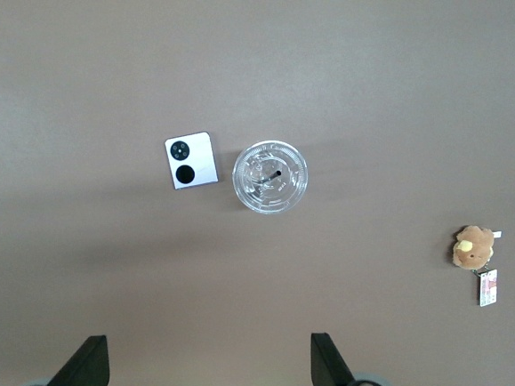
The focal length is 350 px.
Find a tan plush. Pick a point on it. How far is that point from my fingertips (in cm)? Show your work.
Where the fingertips would meet: pixel (209, 340), depth ≈ 16.4 cm
Tan plush: pixel (472, 249), depth ≈ 60.4 cm
Ahead = object depth − fingertip depth = 60.4 − 16.4 = 44.0 cm
Right of the fingertips ≈ 43.7 cm
Down from the fingertips ≈ 0.2 cm
Distance = √(ahead² + right² + down²) = √(44.0² + 43.7² + 0.2²) = 62.0 cm
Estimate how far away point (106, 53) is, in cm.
54.3
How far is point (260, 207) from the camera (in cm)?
47.2
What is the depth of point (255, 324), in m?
0.66
